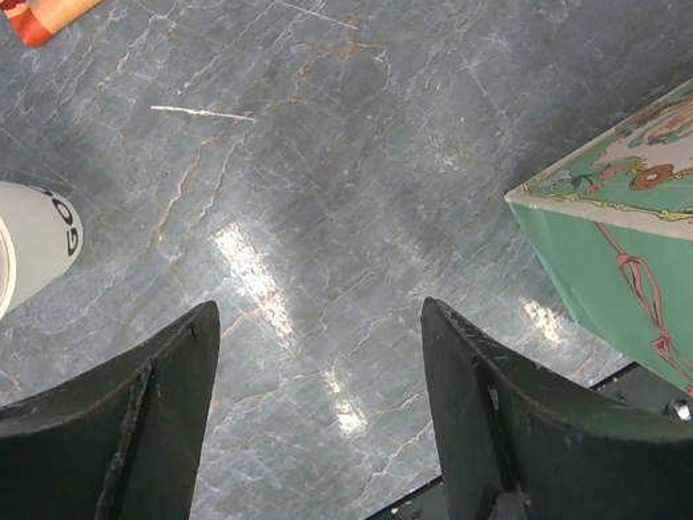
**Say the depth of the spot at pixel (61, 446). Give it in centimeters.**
6.1 cm

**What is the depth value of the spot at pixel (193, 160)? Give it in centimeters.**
34.3 cm

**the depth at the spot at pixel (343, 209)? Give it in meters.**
0.357 m

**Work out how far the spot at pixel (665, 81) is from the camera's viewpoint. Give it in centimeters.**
35.9 cm

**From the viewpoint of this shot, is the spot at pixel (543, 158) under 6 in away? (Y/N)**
N

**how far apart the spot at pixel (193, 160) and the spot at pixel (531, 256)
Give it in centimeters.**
24.3 cm

